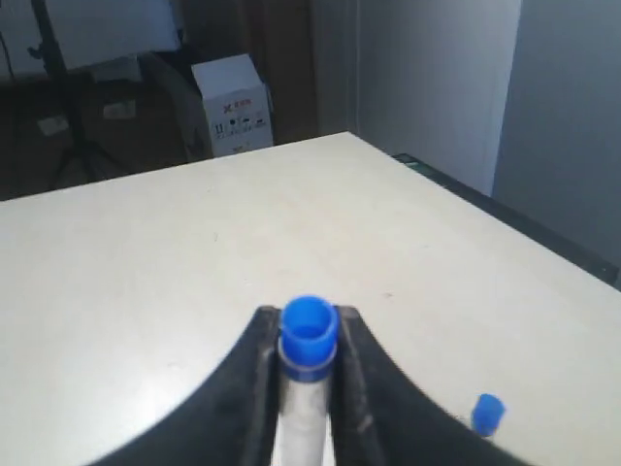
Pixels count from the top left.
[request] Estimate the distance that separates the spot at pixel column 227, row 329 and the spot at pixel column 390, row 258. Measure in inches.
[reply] Approximately 7 in.
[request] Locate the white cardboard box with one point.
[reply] column 233, row 117
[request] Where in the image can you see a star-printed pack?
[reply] I don't see the star-printed pack anywhere in the frame.
